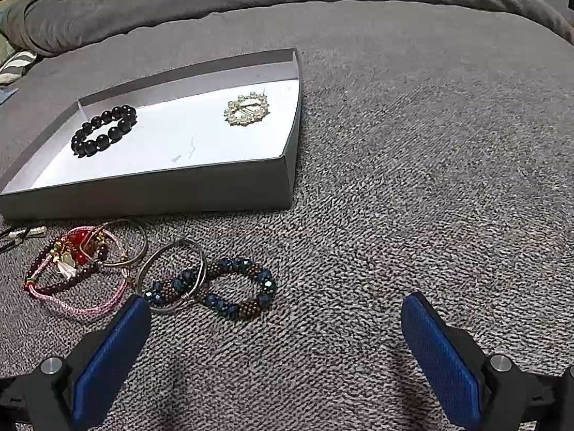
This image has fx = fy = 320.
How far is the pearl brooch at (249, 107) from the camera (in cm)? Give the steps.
Actual span ≈ 4.0 cm
Endpoints: (225, 117), (267, 101)
Apparent span = sqrt((267 - 225)^2 + (117 - 101)^2) = 45 px
Distance from the camera = focal length * actual span / apparent span = 320 * 4.0 / 45 = 28.4 cm
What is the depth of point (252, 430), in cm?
11.6
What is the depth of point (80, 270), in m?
0.181
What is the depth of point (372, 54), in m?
0.345
